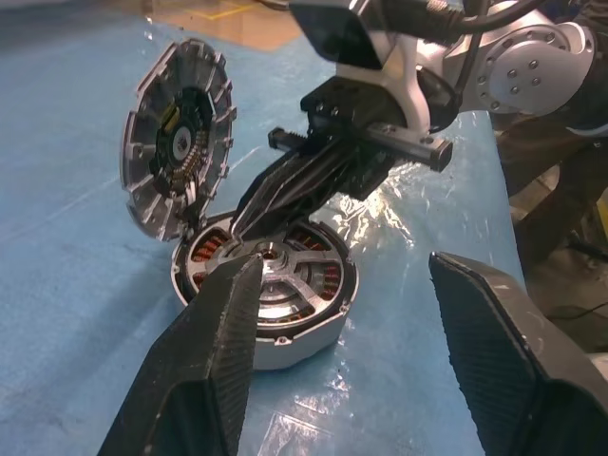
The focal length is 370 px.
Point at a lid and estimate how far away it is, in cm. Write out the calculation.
Position in the image: (178, 128)
Edge pixels: (161, 239), (194, 40)
Span in the image = √((194 − 161)² + (239 − 40)²) = 202 px
True span ≈ 8.6 cm
Depth = focal length × true span ÷ span in the image = 370 × 8.6 ÷ 202 = 15.8 cm
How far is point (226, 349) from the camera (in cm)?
6.9
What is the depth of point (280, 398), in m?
0.167
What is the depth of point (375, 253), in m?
0.255
